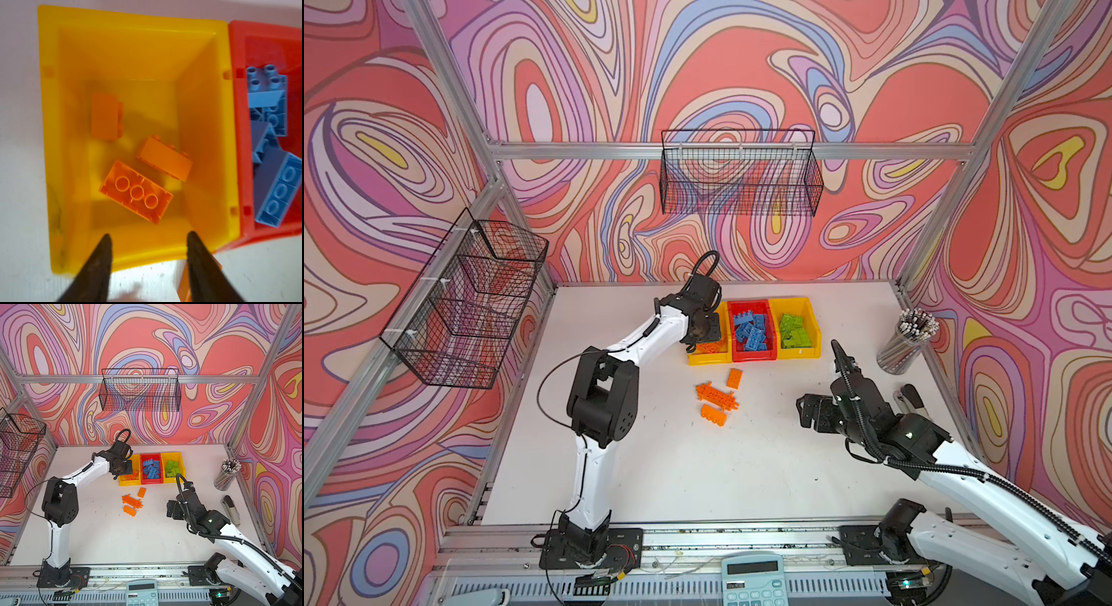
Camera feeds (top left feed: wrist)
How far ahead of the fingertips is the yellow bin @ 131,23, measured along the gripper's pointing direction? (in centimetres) 6.4 centimetres from the fingertips.
